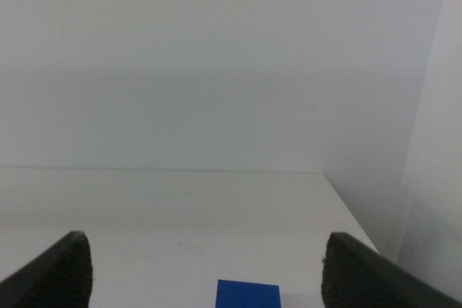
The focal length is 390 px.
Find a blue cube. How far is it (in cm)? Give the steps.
Position in the image: (248, 293)
Endpoints: (216, 293), (279, 293)
Size in pixels = 279 - 216 = 63 px
Actual size ~ 5.2 cm
Distance = focal length * actual size / size in pixels = 390 * 5.2 / 63 = 32.2 cm
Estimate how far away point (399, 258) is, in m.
0.669
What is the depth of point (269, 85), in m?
0.610
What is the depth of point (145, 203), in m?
0.559
